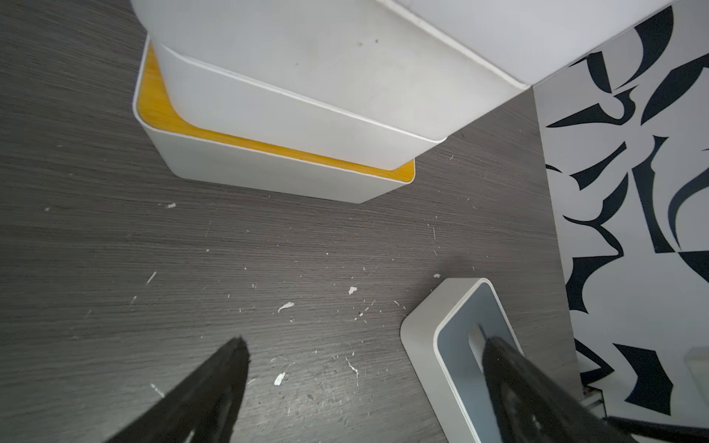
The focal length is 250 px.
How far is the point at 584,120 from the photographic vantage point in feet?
1.972

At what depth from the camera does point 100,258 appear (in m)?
0.188

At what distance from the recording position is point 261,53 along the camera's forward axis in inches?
4.14

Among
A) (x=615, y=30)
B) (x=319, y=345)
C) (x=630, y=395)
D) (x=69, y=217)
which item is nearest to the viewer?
(x=615, y=30)

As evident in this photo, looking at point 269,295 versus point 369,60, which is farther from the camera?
point 269,295

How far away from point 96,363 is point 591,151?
866mm

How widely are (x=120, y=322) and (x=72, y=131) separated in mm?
144

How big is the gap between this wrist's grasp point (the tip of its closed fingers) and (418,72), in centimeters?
11.9

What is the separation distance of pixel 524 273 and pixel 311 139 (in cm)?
48.1

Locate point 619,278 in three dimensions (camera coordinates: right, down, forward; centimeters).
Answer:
(53.5, 12.6, 51.2)

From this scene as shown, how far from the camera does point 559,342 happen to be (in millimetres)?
487

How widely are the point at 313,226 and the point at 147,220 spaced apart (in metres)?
0.145

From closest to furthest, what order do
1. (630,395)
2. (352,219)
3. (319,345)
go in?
1. (319,345)
2. (352,219)
3. (630,395)

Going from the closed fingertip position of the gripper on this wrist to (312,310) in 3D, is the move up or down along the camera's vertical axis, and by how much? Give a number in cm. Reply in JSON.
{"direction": "down", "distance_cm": 4.5}

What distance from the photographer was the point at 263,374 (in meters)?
0.227

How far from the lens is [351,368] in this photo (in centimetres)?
27.0

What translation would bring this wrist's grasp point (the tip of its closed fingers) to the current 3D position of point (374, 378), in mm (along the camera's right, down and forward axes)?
(15, 125, 186)

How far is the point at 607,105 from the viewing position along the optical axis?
56.7 centimetres

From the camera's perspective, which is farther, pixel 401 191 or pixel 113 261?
pixel 401 191

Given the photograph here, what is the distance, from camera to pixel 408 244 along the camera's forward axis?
1.130 ft

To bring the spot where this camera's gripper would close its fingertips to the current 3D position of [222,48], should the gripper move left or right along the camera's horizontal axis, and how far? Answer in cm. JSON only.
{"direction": "left", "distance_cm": 5.8}

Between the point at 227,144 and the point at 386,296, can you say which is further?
the point at 386,296

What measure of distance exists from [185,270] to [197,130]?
122 mm

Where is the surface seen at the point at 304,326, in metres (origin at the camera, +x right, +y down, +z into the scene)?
(-0.058, 0.109, 0.254)

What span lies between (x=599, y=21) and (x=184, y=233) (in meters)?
0.290

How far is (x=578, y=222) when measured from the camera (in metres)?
0.584

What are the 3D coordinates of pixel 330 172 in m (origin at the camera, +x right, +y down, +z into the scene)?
(-0.026, -0.033, 0.210)
